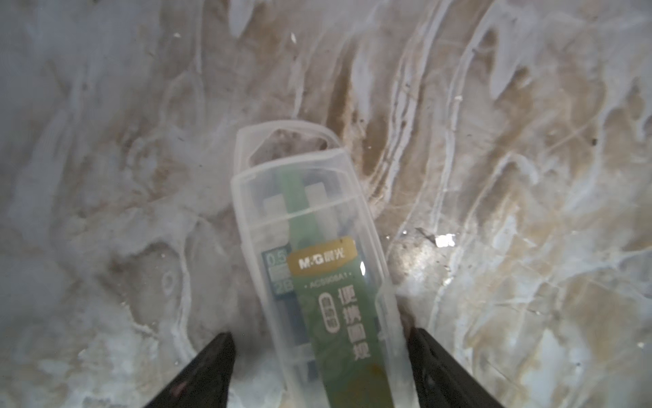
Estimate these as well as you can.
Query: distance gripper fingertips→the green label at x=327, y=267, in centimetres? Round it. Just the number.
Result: 4
